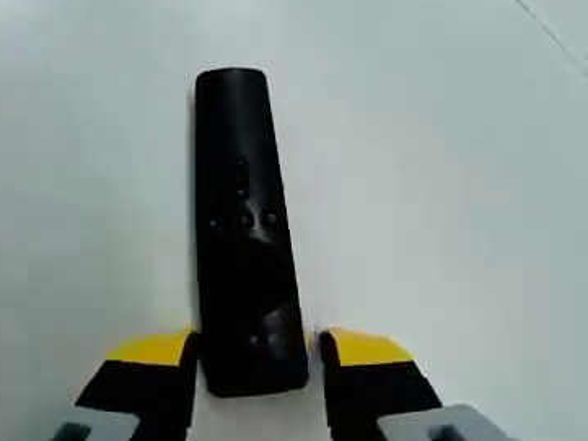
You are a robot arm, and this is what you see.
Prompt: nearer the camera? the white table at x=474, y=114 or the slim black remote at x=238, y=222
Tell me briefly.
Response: Pretty sure it's the slim black remote.

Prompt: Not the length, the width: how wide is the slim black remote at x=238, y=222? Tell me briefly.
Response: Around 0.036 metres, I'd say.

